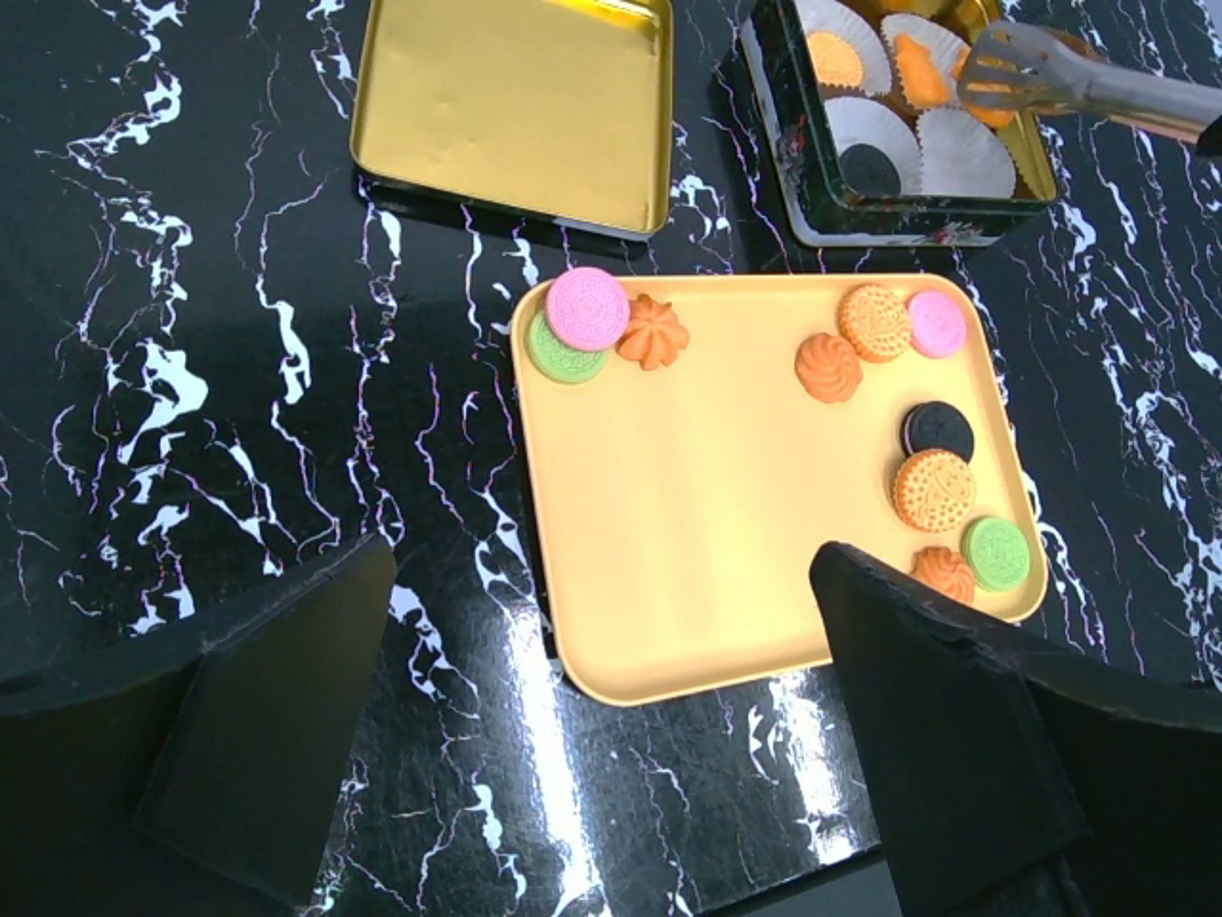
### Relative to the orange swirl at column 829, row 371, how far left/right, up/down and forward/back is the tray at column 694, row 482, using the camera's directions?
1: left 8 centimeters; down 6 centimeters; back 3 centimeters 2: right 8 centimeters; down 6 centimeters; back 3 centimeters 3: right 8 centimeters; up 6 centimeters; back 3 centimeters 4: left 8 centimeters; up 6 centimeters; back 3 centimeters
1

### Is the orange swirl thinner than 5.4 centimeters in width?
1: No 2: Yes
2

